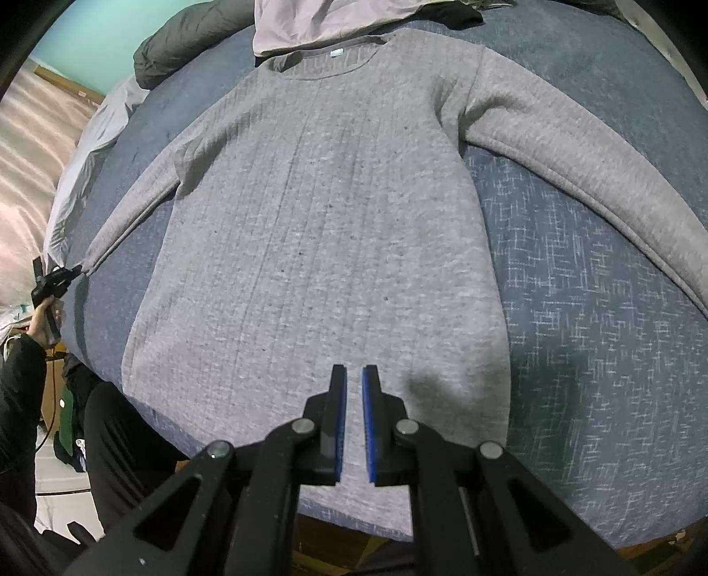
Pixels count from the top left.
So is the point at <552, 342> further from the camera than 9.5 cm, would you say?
yes
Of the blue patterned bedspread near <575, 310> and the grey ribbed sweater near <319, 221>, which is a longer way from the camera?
grey ribbed sweater
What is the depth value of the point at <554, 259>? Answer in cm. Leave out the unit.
17.2
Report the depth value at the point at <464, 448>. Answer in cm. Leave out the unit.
7.3
